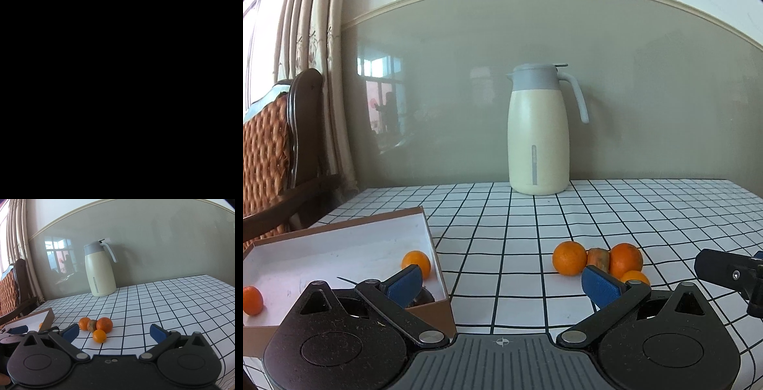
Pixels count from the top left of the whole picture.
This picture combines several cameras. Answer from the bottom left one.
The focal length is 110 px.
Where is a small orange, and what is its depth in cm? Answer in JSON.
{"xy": [99, 335], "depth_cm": 23.1}
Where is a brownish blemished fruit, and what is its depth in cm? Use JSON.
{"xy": [91, 325], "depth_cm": 27.1}
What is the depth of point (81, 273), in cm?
64.9
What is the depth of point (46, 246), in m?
0.612
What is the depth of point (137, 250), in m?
0.555
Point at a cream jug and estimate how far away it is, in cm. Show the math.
Pixel: (100, 269)
Endpoints: (85, 270), (111, 266)
Apparent size = sqrt((111 - 85)^2 + (270 - 266)^2) = 26 px
True size: about 12.7 cm
Depth = focal length * true size / apparent size = 110 * 12.7 / 26 = 53.7 cm
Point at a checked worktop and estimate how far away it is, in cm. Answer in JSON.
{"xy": [161, 310], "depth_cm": 30.5}
